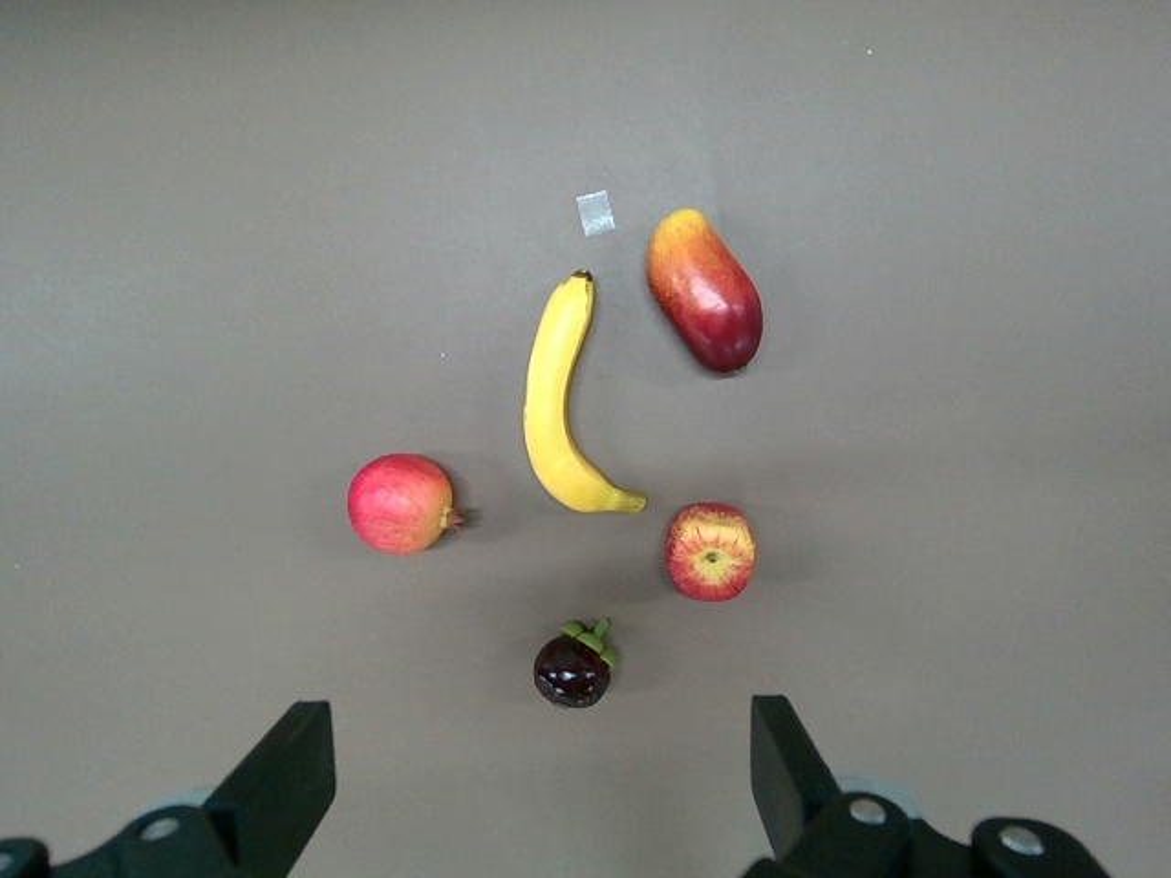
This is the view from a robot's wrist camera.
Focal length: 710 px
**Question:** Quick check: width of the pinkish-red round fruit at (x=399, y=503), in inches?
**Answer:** I'd say 3.1 inches.

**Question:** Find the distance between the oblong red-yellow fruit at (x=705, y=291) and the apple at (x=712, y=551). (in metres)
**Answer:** Roughly 0.185 metres in a straight line.

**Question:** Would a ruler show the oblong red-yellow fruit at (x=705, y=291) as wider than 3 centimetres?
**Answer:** yes

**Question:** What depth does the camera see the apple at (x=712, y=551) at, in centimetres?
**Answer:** It's about 51.3 centimetres away.

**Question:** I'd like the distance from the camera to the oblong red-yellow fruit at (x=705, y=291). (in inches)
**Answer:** Close to 19.3 inches.

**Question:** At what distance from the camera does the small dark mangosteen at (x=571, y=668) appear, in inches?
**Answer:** Depth: 21.7 inches.

